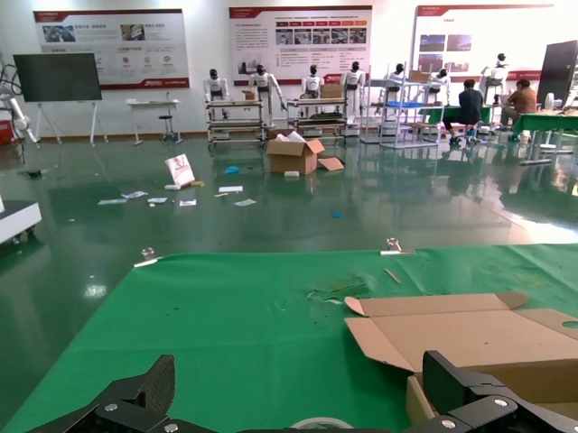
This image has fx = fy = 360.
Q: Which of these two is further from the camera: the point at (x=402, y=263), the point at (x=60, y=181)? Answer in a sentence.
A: I'd go with the point at (x=60, y=181).
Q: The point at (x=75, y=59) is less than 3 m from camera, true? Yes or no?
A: No
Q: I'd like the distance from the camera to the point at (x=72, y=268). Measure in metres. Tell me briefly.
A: Estimated at 2.17 m.
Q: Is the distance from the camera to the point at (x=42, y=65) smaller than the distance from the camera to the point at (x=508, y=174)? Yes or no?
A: No
